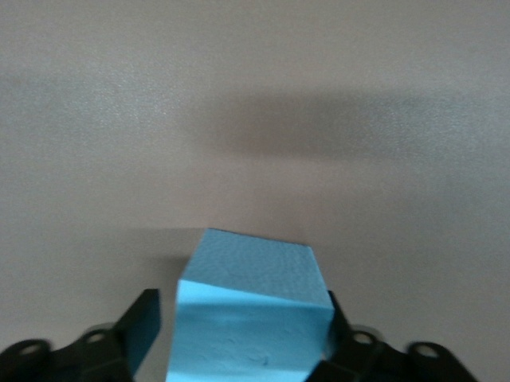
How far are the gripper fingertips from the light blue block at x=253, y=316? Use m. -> 0.049
